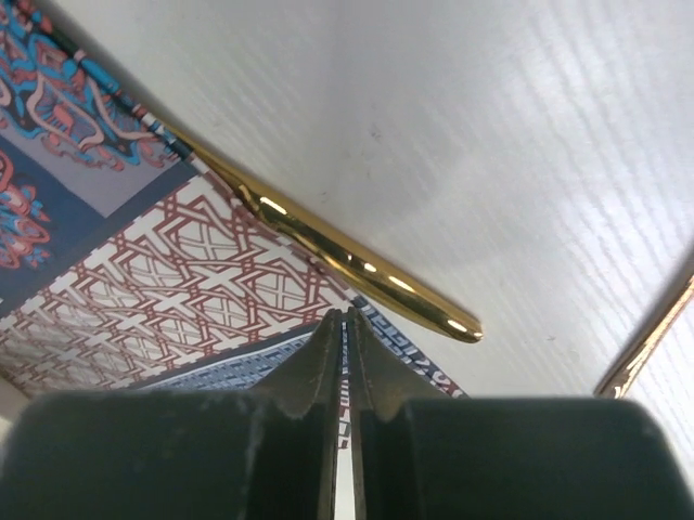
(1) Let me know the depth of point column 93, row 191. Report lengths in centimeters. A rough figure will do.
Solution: 15 cm
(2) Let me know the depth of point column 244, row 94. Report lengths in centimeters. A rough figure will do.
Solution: 12 cm
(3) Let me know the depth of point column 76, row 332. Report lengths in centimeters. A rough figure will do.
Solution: 24 cm
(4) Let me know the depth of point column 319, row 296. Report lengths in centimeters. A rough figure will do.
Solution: 18 cm
